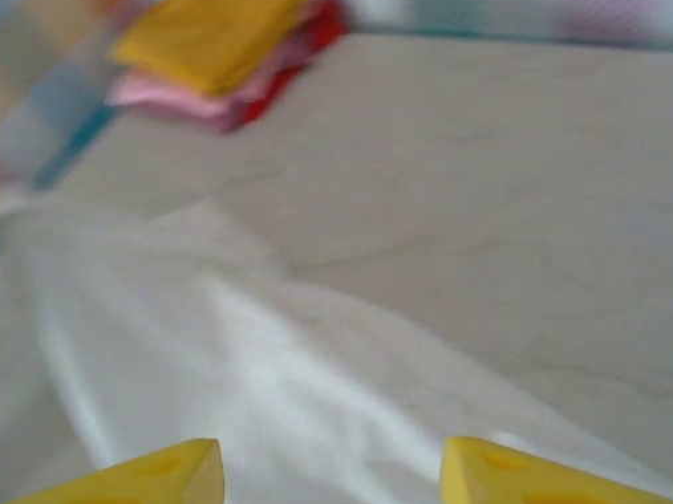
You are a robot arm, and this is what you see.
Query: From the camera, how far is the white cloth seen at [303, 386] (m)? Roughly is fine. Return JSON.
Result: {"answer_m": 0.42}
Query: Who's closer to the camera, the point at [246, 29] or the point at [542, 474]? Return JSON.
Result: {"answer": "point at [542, 474]"}
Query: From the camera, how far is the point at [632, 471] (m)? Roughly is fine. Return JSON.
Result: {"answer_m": 0.32}
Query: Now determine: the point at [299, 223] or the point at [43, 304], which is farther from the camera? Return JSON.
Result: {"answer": "point at [299, 223]"}
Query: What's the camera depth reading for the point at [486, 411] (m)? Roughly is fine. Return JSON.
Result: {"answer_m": 0.37}
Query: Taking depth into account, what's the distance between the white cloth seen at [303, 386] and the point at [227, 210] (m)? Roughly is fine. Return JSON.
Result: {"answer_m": 0.23}
